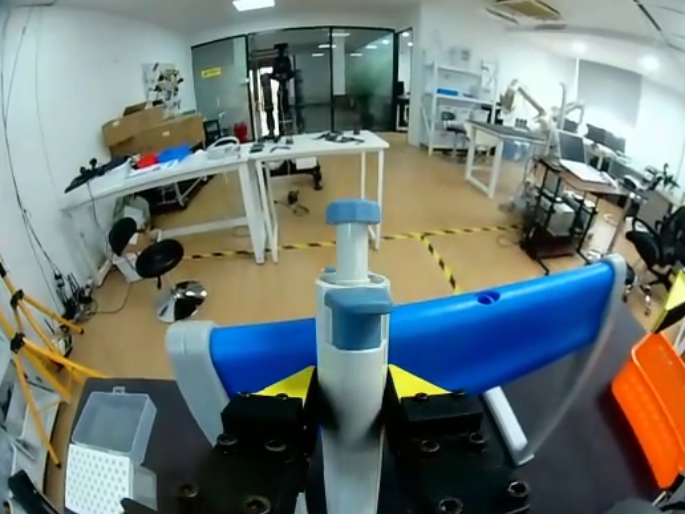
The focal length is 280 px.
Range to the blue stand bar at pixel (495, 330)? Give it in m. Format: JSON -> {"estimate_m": 0.13}
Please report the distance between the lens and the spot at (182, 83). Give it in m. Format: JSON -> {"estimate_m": 3.69}
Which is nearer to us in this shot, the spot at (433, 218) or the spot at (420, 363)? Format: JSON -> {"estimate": "spot at (420, 363)"}
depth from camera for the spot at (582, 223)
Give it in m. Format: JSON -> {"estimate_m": 1.89}
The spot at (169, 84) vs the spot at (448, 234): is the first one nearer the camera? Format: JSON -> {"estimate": false}
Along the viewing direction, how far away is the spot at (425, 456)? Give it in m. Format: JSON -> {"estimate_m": 0.06}
